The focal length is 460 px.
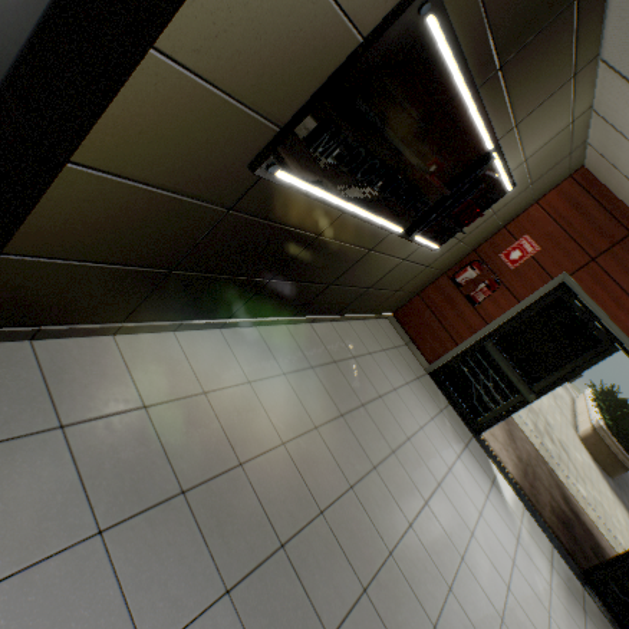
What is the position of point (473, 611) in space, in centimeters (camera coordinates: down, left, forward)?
(227, -122, 392)

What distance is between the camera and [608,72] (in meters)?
3.32

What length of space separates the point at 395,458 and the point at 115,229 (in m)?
3.48

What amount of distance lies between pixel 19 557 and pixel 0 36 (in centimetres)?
178

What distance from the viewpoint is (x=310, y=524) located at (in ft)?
10.1

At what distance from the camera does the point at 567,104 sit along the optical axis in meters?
3.76

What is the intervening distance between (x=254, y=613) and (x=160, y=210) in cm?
200

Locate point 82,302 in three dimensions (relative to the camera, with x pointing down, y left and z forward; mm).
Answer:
(-70, 1185, 2284)

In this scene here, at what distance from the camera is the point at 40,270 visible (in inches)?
75.1

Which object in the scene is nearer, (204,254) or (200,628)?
(200,628)

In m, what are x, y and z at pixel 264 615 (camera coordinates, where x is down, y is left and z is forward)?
(1.47, 0.25, 2.44)

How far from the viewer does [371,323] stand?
6442 mm

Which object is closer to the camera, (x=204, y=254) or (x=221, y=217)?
(x=221, y=217)

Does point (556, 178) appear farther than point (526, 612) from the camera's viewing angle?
Yes

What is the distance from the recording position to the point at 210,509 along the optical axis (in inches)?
100

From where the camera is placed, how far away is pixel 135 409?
2.55 m

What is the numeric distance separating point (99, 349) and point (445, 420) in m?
4.80

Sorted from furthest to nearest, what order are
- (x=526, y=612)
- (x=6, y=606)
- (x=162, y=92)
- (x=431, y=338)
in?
(x=431, y=338)
(x=526, y=612)
(x=6, y=606)
(x=162, y=92)

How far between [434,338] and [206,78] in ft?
19.1

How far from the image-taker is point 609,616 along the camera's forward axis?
616cm

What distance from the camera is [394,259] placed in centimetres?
475

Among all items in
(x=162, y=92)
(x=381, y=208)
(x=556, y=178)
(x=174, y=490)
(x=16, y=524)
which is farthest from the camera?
(x=556, y=178)

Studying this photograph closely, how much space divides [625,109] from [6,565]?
4742 millimetres
